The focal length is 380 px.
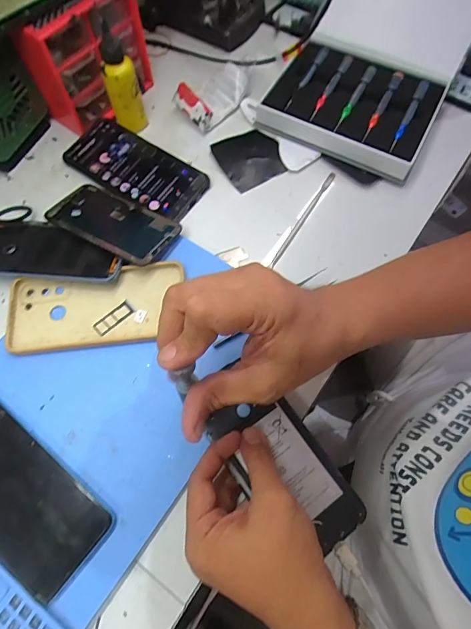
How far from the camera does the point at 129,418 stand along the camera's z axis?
1.107 feet

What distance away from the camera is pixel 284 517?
24.9 cm

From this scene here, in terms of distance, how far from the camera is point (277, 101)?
513 mm

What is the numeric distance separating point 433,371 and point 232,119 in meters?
0.41

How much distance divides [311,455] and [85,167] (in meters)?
0.40

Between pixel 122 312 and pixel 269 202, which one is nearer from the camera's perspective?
pixel 122 312

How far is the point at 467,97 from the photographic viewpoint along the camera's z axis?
0.50 m

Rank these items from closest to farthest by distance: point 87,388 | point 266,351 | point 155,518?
1. point 266,351
2. point 155,518
3. point 87,388

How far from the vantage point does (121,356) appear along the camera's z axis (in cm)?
35.6

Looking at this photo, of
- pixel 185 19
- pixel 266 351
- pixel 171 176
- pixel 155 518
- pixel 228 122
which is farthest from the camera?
pixel 185 19

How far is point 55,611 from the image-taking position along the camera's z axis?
279 millimetres

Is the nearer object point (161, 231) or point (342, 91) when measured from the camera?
point (161, 231)

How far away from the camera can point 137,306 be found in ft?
1.23

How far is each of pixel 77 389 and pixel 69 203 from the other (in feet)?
0.68

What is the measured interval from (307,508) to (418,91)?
0.47 m

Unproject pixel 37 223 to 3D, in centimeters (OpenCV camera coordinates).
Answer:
(-21.5, -9.9, 41.5)

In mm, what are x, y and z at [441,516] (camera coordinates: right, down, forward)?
(153, 150, 283)

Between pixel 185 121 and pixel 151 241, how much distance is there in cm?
19.0

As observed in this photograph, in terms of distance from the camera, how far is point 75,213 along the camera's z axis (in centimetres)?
41.2

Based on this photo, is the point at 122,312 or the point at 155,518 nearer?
the point at 155,518

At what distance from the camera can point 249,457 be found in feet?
0.96

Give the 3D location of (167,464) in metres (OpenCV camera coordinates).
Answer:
(-0.057, 0.126, 0.320)

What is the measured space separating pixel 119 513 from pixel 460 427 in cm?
29.7
